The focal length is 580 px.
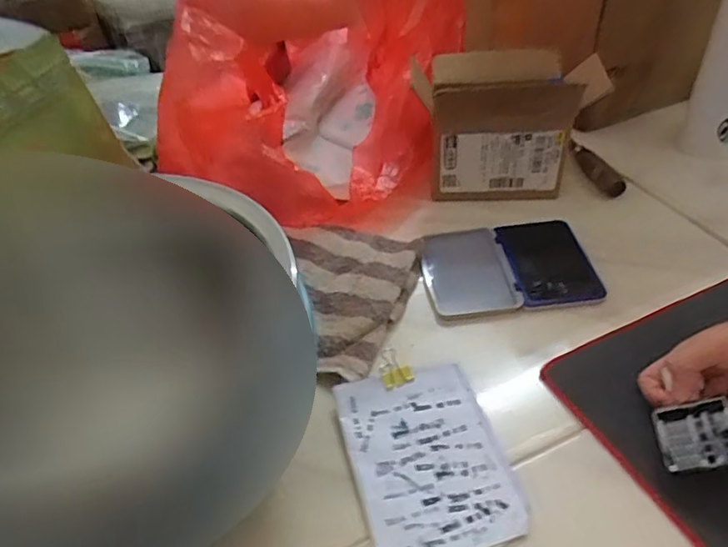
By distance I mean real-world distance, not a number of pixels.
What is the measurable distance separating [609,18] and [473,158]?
8.59 inches

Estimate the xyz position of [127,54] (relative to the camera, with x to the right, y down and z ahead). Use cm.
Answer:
(-54.6, -50.5, 133.8)

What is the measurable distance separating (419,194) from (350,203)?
117 millimetres

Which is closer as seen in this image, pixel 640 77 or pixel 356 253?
pixel 356 253

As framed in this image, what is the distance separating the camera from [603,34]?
0.654 metres

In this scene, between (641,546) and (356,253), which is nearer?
(641,546)

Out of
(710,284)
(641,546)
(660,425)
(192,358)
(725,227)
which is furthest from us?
(725,227)

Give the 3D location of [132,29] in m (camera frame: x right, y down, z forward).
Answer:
(-0.901, -0.946, 2.248)

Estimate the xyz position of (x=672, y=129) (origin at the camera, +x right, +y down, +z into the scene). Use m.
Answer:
(0.411, -0.191, 0.771)

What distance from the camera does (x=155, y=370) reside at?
0.450 m

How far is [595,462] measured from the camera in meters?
0.421

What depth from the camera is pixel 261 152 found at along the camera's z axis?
57.5cm

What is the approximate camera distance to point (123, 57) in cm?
134.0

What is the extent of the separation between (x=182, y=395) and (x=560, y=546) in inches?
11.67

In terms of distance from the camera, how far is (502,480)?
417mm

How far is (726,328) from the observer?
0.415 m

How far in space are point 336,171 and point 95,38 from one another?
74.34 inches

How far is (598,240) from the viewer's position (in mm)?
602

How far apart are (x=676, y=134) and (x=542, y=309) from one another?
399 millimetres

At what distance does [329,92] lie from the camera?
73.9cm

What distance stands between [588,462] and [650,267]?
23.7 cm

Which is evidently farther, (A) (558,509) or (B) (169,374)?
(B) (169,374)

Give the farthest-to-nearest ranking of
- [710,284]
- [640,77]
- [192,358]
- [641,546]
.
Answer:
[640,77]
[710,284]
[192,358]
[641,546]
